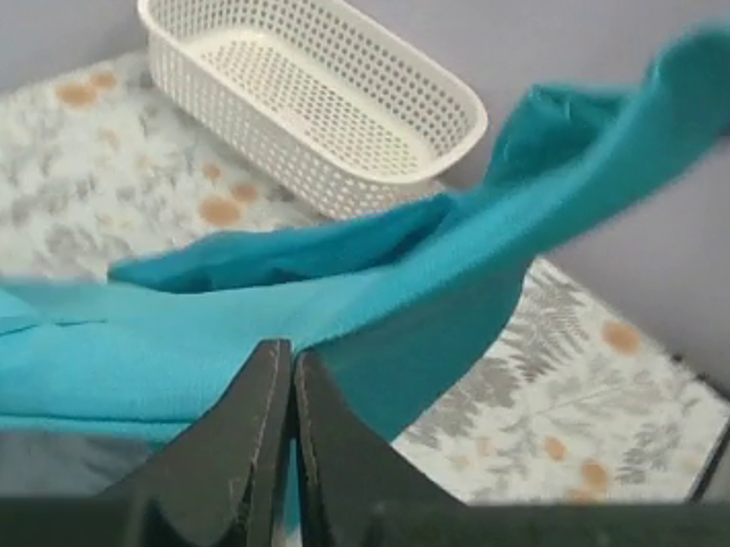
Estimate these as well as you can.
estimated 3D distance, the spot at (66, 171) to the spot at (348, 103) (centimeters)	34
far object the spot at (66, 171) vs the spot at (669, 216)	spot at (669, 216)
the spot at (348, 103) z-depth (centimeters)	92
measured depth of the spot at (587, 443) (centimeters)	71
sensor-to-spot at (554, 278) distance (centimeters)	85
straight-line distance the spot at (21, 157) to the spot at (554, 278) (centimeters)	53
